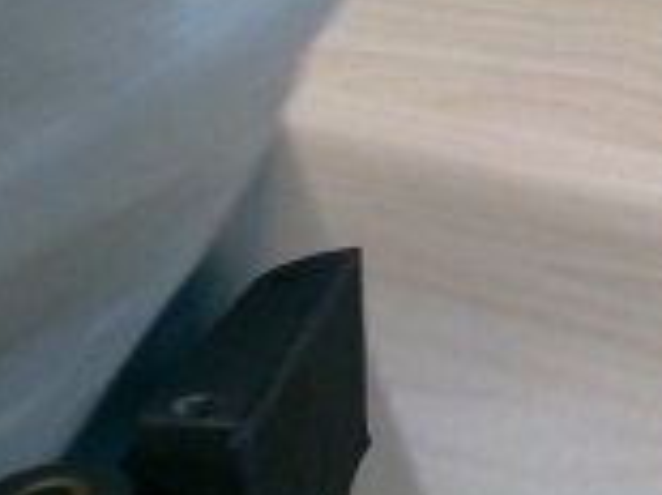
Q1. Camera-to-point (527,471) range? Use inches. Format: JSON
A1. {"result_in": 8.9}

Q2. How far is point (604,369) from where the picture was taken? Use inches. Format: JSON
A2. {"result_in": 9.5}

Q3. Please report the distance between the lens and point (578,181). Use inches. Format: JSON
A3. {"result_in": 11.7}

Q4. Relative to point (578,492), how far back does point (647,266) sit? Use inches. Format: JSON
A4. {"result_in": 1.8}

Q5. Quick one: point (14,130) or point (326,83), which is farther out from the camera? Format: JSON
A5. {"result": "point (326,83)"}

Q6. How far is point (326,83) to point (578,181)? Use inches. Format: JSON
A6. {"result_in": 4.9}

